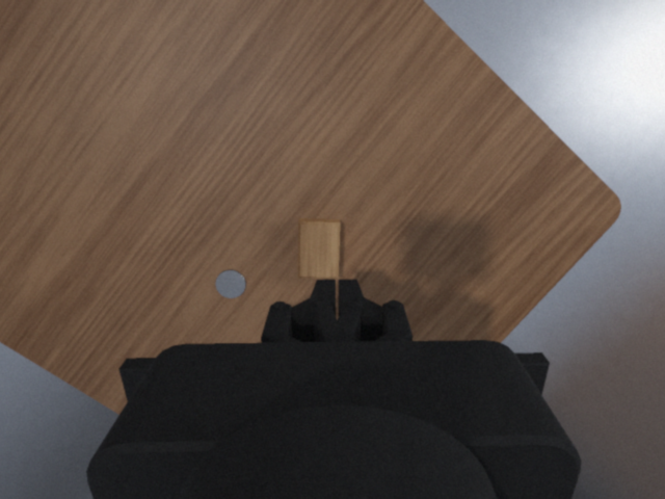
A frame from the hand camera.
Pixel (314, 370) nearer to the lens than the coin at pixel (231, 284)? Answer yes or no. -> yes
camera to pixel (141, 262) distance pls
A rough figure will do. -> approximately 10 inches
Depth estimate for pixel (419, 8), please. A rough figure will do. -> approximately 9 inches
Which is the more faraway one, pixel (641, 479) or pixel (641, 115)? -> pixel (641, 479)
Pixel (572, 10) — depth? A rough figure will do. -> approximately 9 inches
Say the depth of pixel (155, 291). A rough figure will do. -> approximately 10 inches
